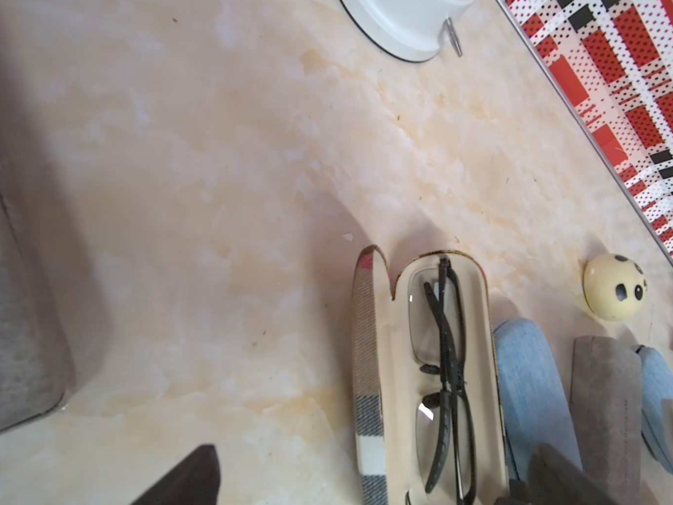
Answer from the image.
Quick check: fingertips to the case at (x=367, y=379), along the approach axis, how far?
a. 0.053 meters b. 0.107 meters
a
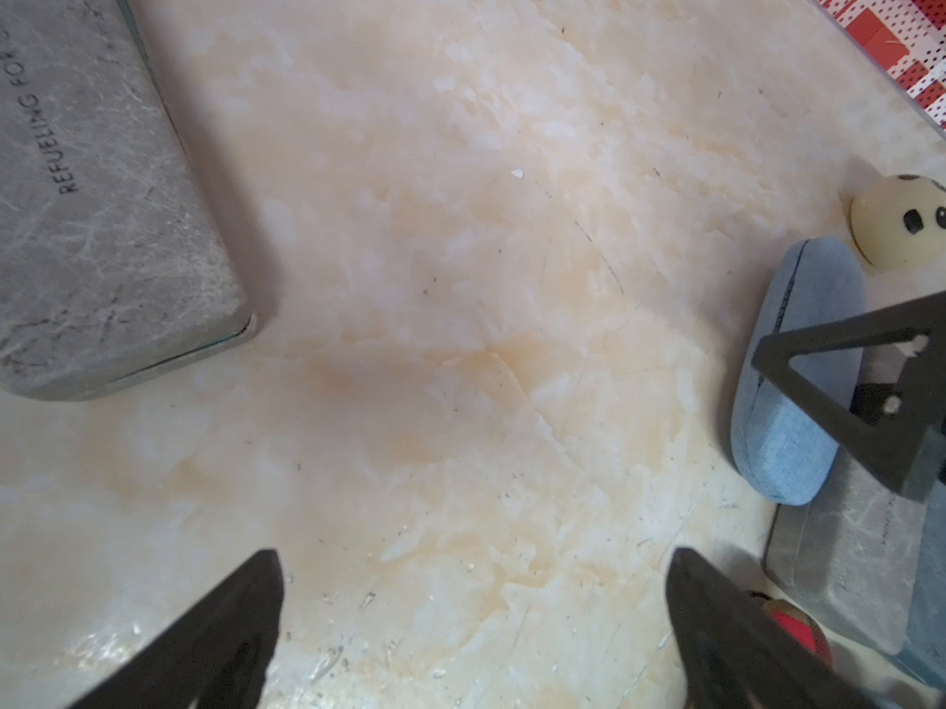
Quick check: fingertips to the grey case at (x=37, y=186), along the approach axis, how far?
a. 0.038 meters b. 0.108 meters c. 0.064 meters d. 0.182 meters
c
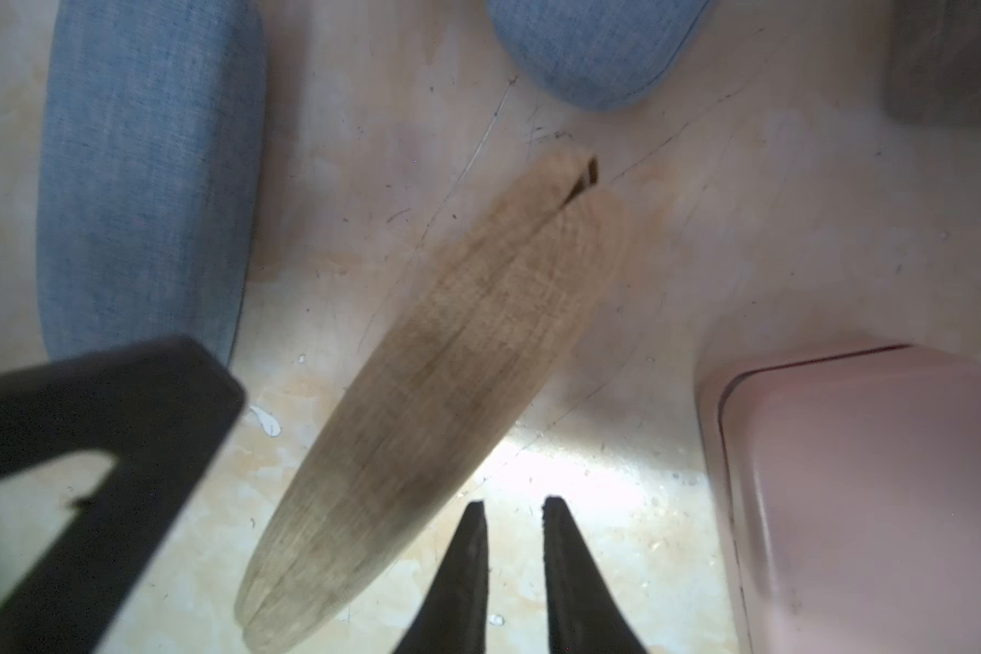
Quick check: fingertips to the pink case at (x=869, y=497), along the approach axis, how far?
0.009 meters
